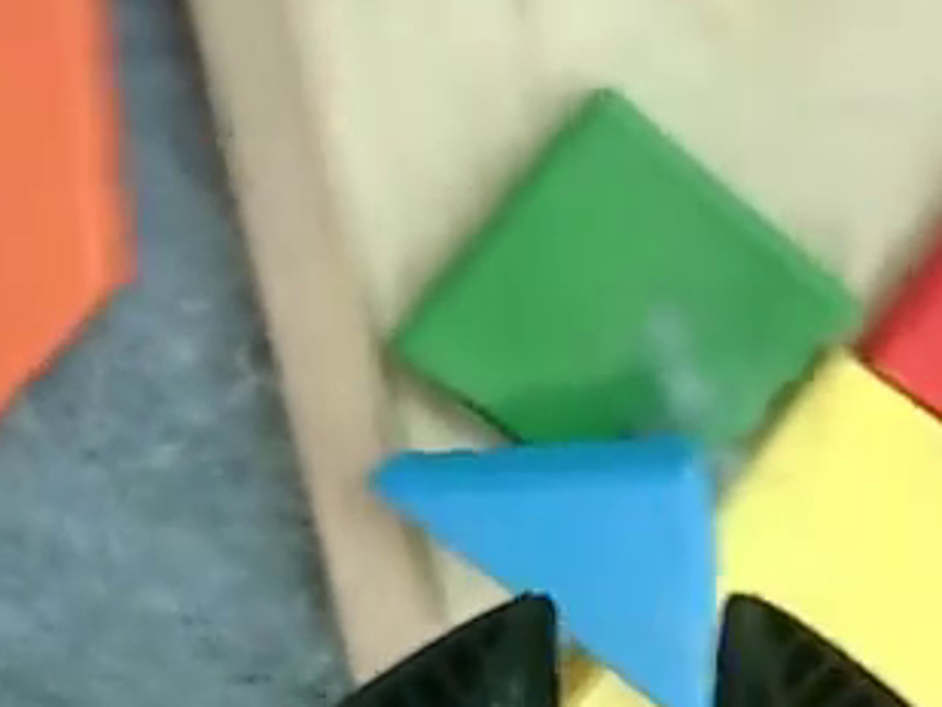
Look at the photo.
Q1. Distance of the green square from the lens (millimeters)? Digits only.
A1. 144

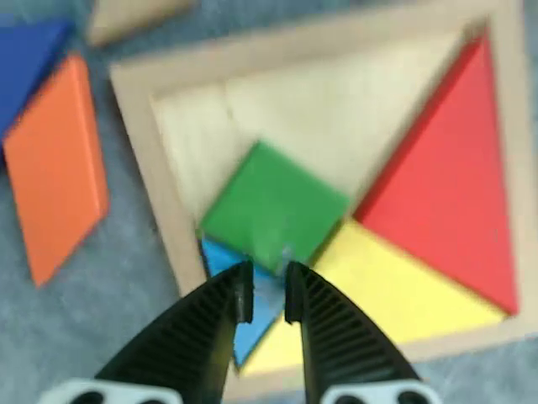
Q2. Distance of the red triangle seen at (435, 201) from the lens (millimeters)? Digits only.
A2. 121

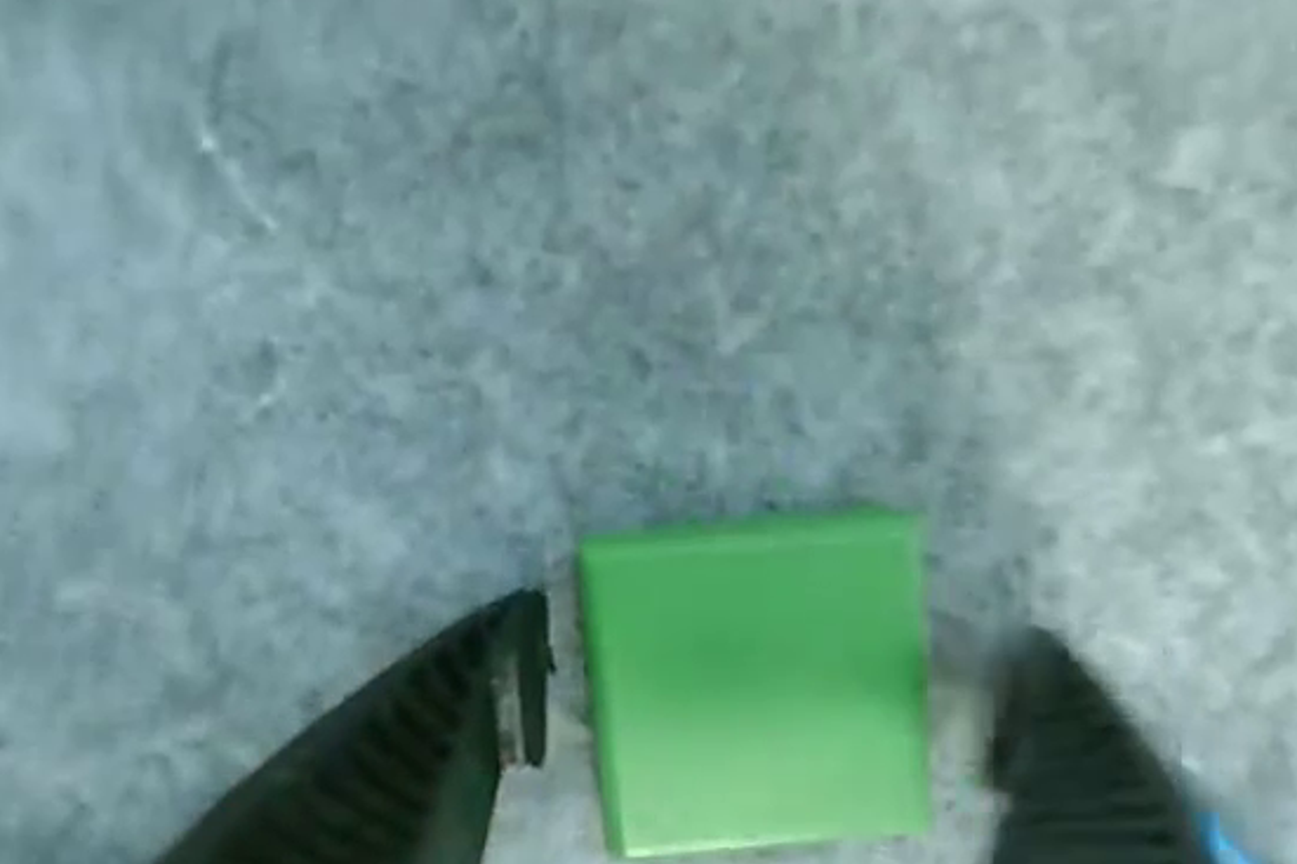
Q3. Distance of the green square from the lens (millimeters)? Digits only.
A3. 108

